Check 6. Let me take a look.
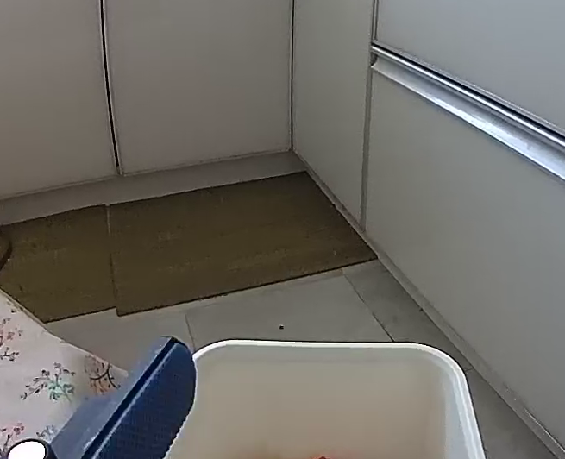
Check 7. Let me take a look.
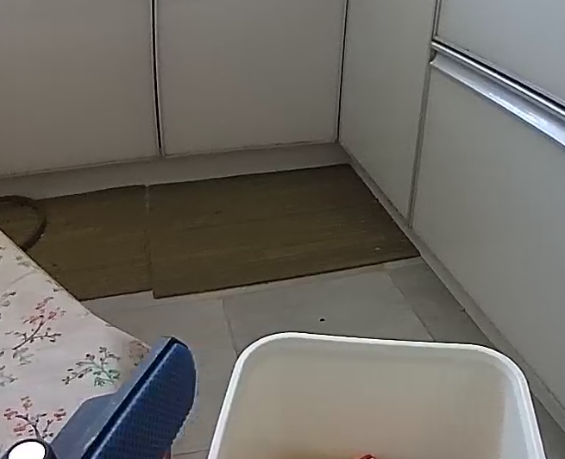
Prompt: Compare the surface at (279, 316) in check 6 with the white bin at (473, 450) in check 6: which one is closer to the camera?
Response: the white bin at (473, 450) in check 6

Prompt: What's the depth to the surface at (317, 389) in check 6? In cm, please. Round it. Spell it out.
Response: forty-four centimetres

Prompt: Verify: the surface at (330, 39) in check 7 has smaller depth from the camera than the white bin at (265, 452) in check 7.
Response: no

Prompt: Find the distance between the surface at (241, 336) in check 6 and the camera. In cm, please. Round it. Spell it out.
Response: eighty-two centimetres

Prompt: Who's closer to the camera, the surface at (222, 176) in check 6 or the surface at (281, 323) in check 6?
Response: the surface at (281, 323) in check 6

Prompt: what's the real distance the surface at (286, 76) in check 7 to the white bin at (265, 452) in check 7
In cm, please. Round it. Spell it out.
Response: eighty-three centimetres

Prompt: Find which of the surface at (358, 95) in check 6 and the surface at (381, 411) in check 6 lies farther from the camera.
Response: the surface at (358, 95) in check 6

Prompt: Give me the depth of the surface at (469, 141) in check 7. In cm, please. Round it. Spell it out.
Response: sixty-six centimetres

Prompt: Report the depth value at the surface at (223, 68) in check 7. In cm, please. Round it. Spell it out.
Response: one hundred five centimetres

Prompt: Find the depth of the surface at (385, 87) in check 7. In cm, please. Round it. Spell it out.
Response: eighty-nine centimetres

